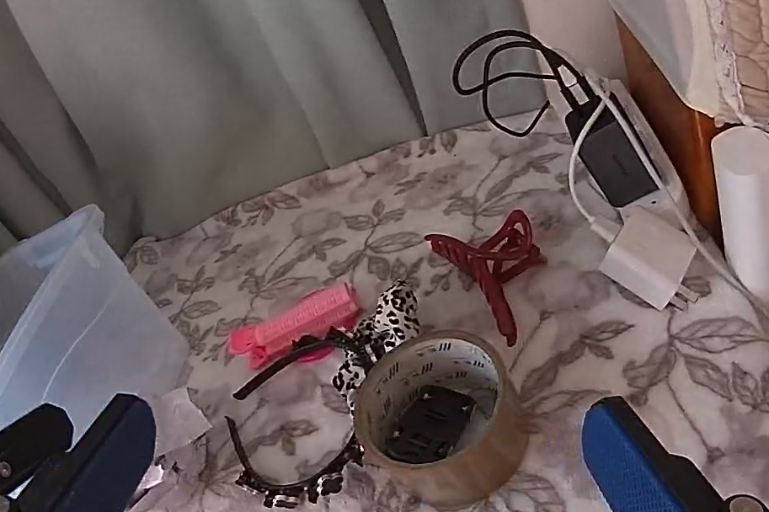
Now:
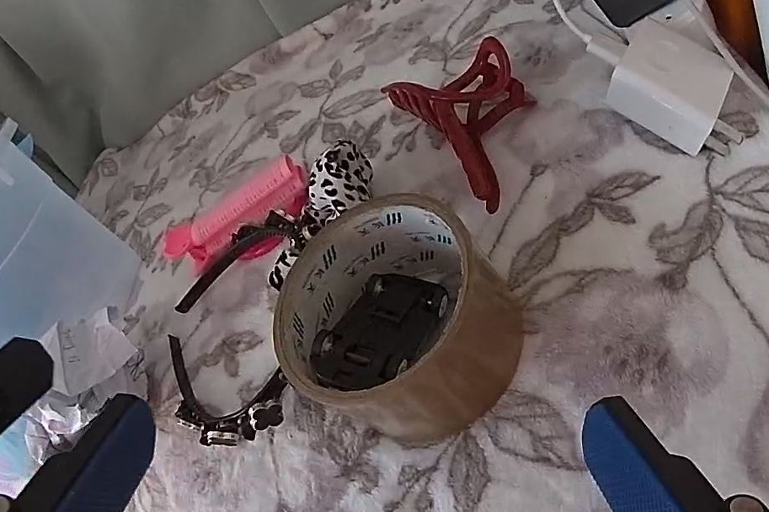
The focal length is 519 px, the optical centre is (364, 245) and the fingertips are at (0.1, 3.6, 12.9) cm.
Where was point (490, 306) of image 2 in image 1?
[511, 412]
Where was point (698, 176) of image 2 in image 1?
[662, 325]
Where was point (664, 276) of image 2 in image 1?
[632, 396]
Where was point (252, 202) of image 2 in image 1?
[313, 316]
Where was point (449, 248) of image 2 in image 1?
[480, 370]
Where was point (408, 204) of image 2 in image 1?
[457, 337]
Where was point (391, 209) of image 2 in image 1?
[444, 340]
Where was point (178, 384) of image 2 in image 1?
[238, 457]
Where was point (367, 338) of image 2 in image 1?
[423, 430]
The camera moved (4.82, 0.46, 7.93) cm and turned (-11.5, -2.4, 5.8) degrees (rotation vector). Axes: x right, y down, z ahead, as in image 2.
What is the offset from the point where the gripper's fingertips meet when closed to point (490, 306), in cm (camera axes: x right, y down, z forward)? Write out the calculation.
Match in image 1: (511, 412)
Lens distortion: too large to triangulate
Depth ≈ 17.4 cm
Right of the camera ≈ 4.4 cm
Down from the camera ≈ 2.1 cm
Offset = (right, down, depth) − fingertips = (4.4, 2.1, 17.4) − (0.1, 3.6, 12.9) = (4.3, -1.5, 4.5) cm
Would the fingertips close on that exact spot? no
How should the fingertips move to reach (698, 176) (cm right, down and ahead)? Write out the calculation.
Match in image 1: (662, 325)
Lens distortion: too large to triangulate
Depth ≈ 19.0 cm
Right of the camera ≈ 14.5 cm
Down from the camera ≈ -3.0 cm
Offset = (right, down, depth) − fingertips = (14.5, -3.0, 19.0) − (0.1, 3.6, 12.9) = (14.4, -6.6, 6.1) cm
Would the fingertips close on that exact spot? no
